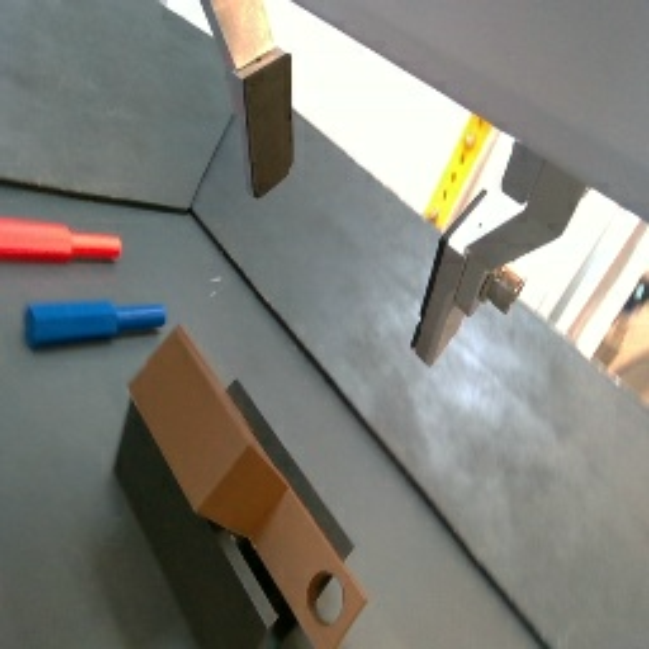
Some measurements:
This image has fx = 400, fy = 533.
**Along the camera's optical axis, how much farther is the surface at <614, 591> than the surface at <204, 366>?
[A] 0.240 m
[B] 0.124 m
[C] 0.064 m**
[B] 0.124 m

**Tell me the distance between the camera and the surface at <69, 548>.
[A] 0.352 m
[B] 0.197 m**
[B] 0.197 m

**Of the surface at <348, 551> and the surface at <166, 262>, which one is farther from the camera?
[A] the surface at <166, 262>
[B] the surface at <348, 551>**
[A] the surface at <166, 262>

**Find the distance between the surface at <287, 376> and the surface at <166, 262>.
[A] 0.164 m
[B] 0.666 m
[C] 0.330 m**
[A] 0.164 m

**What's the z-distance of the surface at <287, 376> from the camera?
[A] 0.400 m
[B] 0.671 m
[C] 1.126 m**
[A] 0.400 m

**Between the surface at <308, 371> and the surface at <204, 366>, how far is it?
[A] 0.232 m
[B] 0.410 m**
[A] 0.232 m

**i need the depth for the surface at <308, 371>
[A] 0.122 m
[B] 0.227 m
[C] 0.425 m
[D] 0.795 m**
[C] 0.425 m

